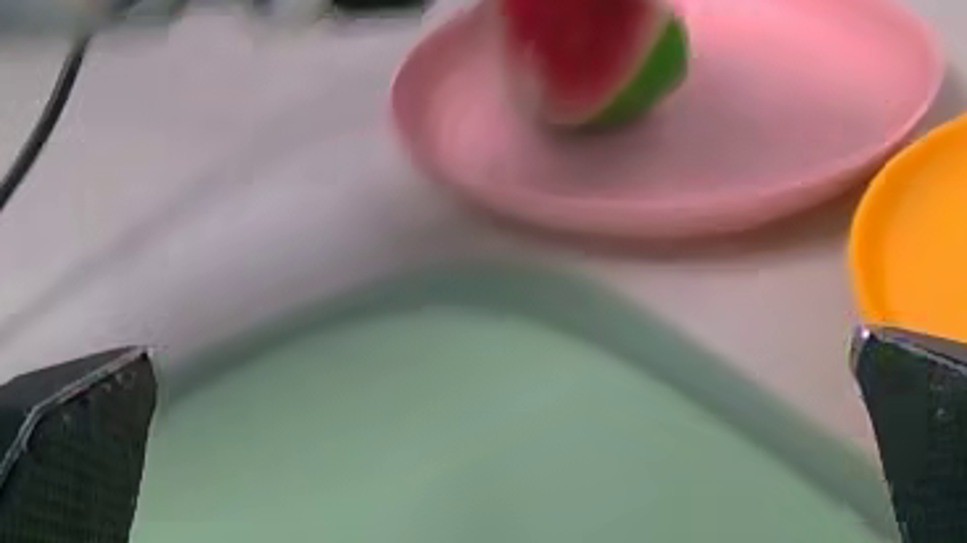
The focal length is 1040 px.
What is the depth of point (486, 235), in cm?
35.1
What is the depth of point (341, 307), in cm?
33.6
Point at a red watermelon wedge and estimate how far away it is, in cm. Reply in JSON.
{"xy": [588, 38], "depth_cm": 34.8}
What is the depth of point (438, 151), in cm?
38.4
